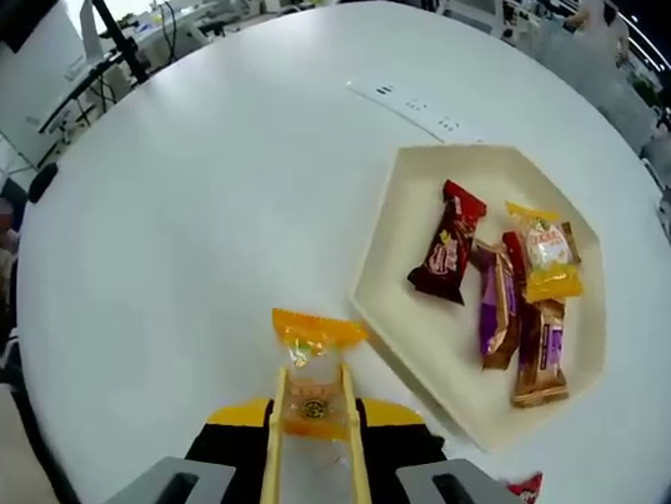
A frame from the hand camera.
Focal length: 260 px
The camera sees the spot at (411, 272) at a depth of 15 centimetres.
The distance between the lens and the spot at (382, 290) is 16 centimetres.
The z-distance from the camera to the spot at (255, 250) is 18 centimetres.
